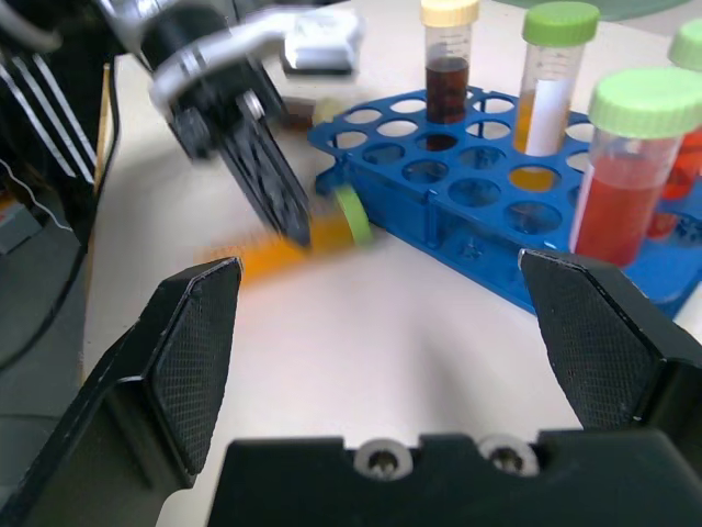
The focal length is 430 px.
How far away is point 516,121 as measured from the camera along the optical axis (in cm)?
29.4

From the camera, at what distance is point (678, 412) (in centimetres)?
6.2

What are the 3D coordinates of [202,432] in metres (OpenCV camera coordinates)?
(-0.025, 0.030, 0.076)

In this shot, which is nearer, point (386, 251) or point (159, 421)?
point (159, 421)

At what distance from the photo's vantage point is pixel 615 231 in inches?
7.27

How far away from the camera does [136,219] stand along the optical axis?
0.333 metres

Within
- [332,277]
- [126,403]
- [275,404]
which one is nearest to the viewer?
[126,403]

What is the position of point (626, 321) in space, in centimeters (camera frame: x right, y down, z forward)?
(4.4, 0.9, 6.8)

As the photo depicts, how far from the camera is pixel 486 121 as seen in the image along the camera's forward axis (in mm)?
300

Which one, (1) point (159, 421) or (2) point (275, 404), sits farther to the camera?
(2) point (275, 404)

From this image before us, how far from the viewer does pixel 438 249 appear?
261 millimetres

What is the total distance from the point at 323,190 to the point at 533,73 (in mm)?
156

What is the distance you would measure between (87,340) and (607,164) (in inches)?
10.90

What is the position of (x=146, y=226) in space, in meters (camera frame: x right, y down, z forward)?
(-0.150, -0.026, 0.324)

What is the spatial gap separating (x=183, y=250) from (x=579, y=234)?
239mm

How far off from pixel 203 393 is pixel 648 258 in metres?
0.207

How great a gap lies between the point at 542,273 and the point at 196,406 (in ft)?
0.248

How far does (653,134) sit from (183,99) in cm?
20.4

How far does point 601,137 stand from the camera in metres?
0.168

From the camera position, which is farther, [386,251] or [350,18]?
[386,251]

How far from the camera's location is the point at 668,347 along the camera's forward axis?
0.062 m

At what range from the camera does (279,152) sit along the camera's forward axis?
22.8cm

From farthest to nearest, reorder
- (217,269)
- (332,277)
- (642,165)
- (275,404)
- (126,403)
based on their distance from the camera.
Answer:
(332,277)
(275,404)
(642,165)
(217,269)
(126,403)
